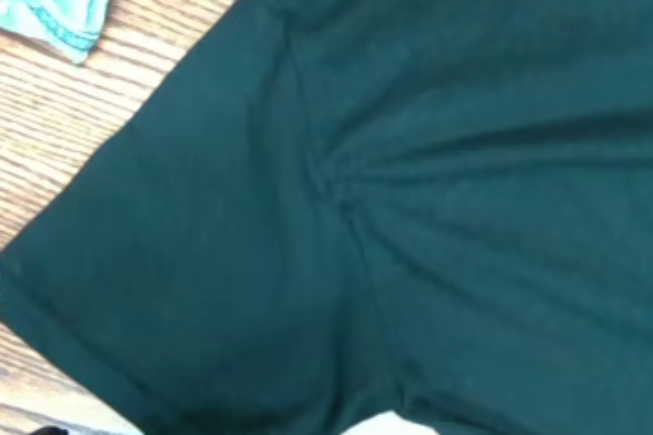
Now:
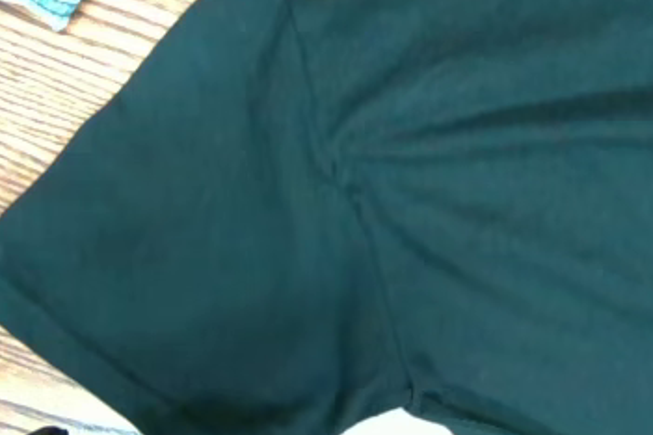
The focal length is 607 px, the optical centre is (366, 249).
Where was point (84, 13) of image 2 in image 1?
[101, 48]
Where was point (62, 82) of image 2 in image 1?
[79, 110]
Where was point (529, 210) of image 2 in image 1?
[509, 226]
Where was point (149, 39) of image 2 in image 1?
[159, 71]
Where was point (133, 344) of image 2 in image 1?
[140, 353]
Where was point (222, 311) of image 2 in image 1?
[224, 321]
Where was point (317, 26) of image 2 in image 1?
[312, 60]
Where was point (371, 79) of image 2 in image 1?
[362, 106]
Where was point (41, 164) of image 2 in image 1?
[58, 185]
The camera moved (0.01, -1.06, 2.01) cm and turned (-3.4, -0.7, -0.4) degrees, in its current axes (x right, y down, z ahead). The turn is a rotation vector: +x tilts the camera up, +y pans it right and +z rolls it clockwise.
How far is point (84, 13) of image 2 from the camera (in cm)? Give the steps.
Same point in image 1: (101, 48)
Lens distortion: small
Corrected for the turn = (101, 48) rotated by (3.4, 0.7, 0.4) degrees = (106, 7)
Shift in x = 106 - 84 = 22 px
Pixels from centre = 106 - 366 = -260 px
Depth = (focal length * move right - pixels from centre * move ahead) / shift = (607 * 0.01 - (-260) * 2.01) / 22 = (6.07 - (-522.6)) / 22 = 528.67 / 22 = 24.0 cm
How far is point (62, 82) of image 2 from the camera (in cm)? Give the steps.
Same point in image 1: (79, 110)
Lens distortion: small
Corrected for the turn = (79, 110) rotated by (3.4, 0.7, 0.4) degrees = (85, 70)
Shift in x = 85 - 62 = 23 px
Pixels from centre = 85 - 366 = -281 px
Depth = (focal length * move right - pixels from centre * move ahead) / shift = (607 * 0.01 - (-281) * 2.01) / 23 = (6.07 - (-564.81)) / 23 = 570.88 / 23 = 24.8 cm
